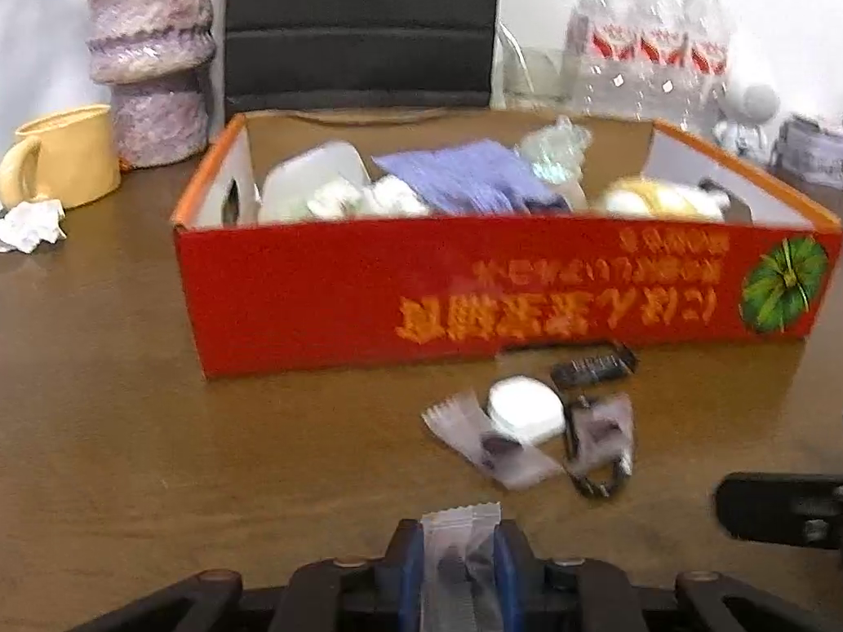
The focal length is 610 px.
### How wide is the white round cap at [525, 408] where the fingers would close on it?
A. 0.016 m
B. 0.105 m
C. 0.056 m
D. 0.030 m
D

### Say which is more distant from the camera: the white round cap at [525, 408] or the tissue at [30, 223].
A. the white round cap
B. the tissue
B

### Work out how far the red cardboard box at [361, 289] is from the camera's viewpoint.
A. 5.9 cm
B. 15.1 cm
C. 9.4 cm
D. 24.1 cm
D

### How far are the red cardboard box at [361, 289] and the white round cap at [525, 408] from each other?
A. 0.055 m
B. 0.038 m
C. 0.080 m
C

